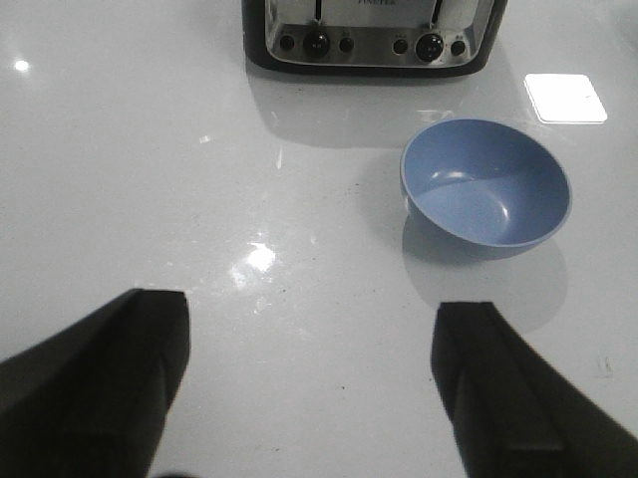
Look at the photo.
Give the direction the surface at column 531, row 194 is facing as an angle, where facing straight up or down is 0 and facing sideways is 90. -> about 62 degrees
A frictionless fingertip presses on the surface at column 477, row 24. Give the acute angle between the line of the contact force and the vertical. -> about 88 degrees
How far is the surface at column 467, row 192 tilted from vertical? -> about 81 degrees
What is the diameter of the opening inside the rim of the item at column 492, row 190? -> about 13.0 centimetres
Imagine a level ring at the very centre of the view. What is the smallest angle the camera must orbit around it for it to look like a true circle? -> about 33 degrees
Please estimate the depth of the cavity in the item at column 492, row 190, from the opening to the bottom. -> about 5.7 centimetres
